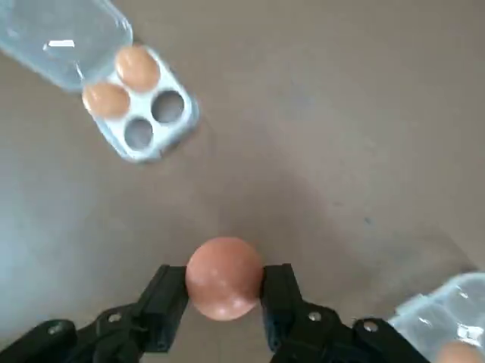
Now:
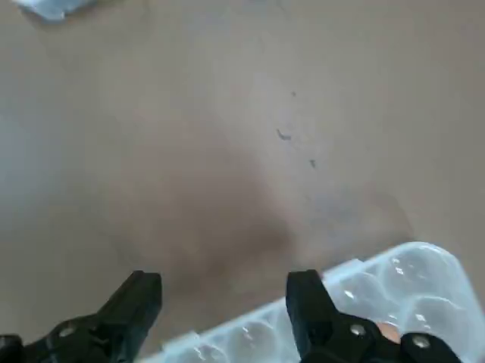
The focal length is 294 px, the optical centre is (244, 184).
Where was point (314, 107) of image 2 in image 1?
[357, 178]
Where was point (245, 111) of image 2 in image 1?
[304, 193]
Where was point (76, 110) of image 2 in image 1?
[182, 218]
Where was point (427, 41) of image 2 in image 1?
[438, 105]
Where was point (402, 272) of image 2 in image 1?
[467, 297]
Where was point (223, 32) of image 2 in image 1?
[274, 139]
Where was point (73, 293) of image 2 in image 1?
[206, 349]
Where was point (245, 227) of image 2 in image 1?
[324, 280]
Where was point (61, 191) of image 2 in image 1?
hidden
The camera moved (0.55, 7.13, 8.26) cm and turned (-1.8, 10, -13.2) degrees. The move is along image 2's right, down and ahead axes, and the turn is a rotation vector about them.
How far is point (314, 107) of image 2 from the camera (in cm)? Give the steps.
In image 1: (357, 178)
Lens distortion: small
Corrected for the turn = (357, 178) rotated by (1.8, -10, 13.2) degrees = (301, 188)
Shift in y = 188 - 107 = 81 px
Pixels from centre = 188 - 184 = 4 px
Depth = (focal length × move down - pixels from centre × move ahead) / shift = (294 × 7.13 - 4 × 8.26) / 81 = (2096.22 - 33.04) / 81 = 2063.18 / 81 = 25.5 cm
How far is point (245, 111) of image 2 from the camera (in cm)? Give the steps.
In image 1: (304, 193)
Lens distortion: small
Corrected for the turn = (304, 193) rotated by (1.8, -10, 13.2) degrees = (250, 191)
Shift in y = 191 - 111 = 80 px
Pixels from centre = 191 - 184 = 7 px
Depth = (focal length × move down - pixels from centre × move ahead) / shift = (294 × 7.13 - 7 × 8.26) / 80 = (2096.22 - 57.82) / 80 = 2038.4 / 80 = 25.5 cm
